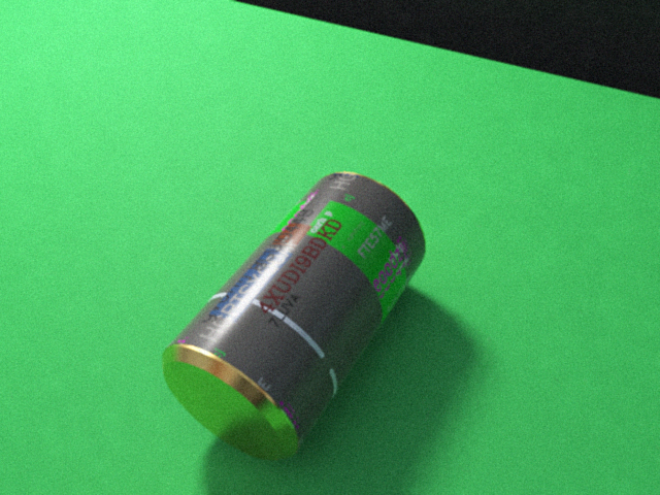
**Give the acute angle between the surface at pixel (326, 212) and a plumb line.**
about 88 deg

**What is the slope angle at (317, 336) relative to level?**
about 53 deg

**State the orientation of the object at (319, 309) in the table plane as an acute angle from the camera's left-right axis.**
about 59 deg

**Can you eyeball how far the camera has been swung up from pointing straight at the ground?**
about 48 deg

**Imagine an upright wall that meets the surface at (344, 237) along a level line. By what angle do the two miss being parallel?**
about 64 deg

